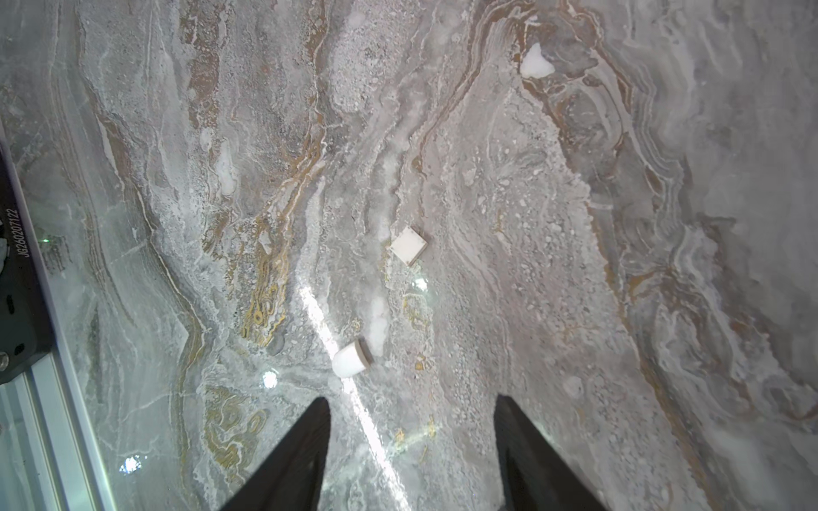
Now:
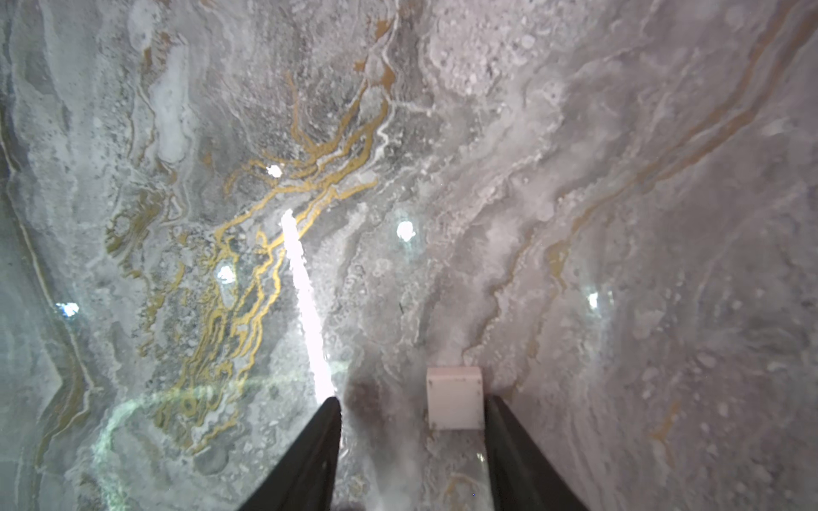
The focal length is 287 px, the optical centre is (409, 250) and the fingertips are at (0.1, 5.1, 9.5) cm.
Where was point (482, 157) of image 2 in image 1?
[370, 134]
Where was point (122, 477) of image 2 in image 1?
[228, 378]
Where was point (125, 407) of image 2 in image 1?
[224, 333]
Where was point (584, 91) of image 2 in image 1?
[405, 89]
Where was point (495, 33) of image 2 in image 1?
[360, 82]
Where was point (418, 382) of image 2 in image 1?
[372, 253]
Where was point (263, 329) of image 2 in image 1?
[288, 258]
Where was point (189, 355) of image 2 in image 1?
[253, 288]
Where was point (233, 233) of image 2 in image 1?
[264, 216]
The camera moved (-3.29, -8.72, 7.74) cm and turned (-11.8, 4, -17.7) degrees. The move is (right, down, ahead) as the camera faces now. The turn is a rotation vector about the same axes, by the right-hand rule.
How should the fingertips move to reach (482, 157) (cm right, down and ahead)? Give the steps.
Same point in image 1: (370, 134)
Lens distortion: small, but non-square pixels can throw off triangulation
Depth ≈ 9.3 cm
Right of the camera ≈ 2.4 cm
Down from the camera ≈ -2.8 cm
Offset = (right, down, depth) − fingertips = (2.4, -2.8, 9.3) − (0.1, 5.1, 9.5) = (2.3, -7.9, -0.2) cm
Is that point where the fingertips would close? no
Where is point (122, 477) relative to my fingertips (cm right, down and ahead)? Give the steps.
Same point in image 1: (228, 378)
Lens distortion: small
Corrected for the turn = (228, 378) rotated by (11.8, -4, 17.7) degrees = (187, 255)
Shift in y = 255 − 477 = -222 px
Pixels from centre = 255 − 250 = 5 px
Depth = (focal length × move down − pixels from centre × move ahead) / shift = (287 × (-8.72) − 5 × 7.74) / (-222) = (-2502.64 − 38.7) / (-222) = -2541.34 / (-222) = 11.4 cm
Right of the camera ≈ -11.4 cm
Down from the camera ≈ 8.4 cm
Offset = (right, down, depth) − fingertips = (-11.4, 8.4, 11.4) − (0.1, 5.1, 9.5) = (-11.5, 3.3, 1.9) cm
Is that point where the fingertips would close? no
